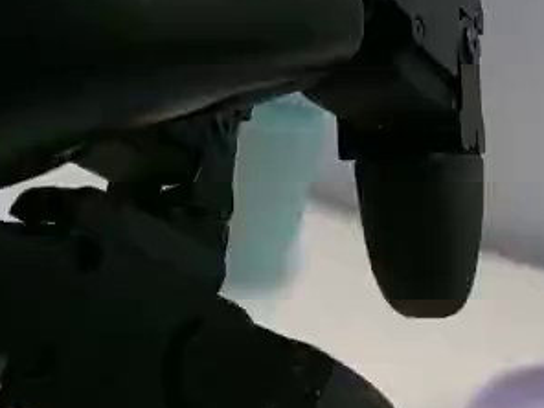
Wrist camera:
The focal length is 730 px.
**Question:** Depth comparison between the spot at pixel (506,0) and the spot at pixel (256,221): which is farther?
**Answer:** the spot at pixel (506,0)

**Question:** Looking at this photo, what's the depth of the spot at pixel (500,160)? Give it in millimeters.
**Answer:** 533mm

**Question:** What depth does the camera see the spot at pixel (530,30) at? Give it in millimeters.
**Answer:** 497mm

